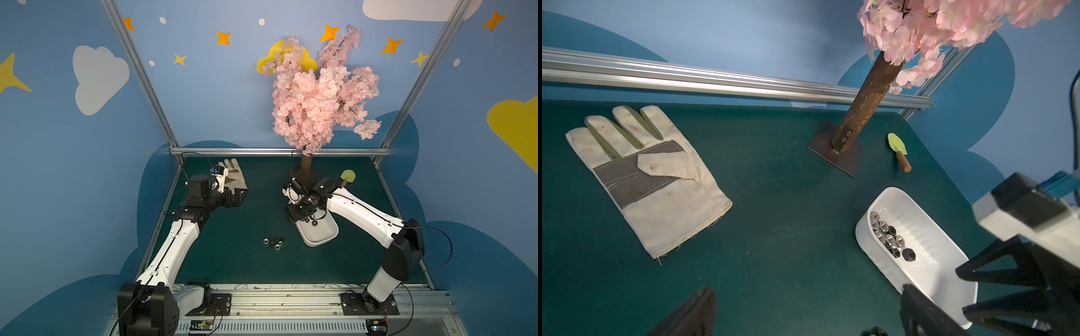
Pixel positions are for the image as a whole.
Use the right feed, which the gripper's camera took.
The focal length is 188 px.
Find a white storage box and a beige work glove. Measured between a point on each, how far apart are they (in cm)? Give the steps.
White storage box: at (928, 232), depth ≈ 42.4 cm
Beige work glove: at (649, 174), depth ≈ 29.3 cm
Gap in the image plane ≈ 53.3 cm
Depth gap = 42.4 − 29.3 = 13.1 cm
Total distance = √(gap in the image plane² + depth gap²) = √(53.3² + 13.1²) = 54.9 cm
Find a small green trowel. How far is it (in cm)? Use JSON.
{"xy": [898, 149], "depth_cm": 59.5}
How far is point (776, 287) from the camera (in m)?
0.28
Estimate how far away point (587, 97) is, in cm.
31.8
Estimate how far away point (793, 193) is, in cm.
37.7
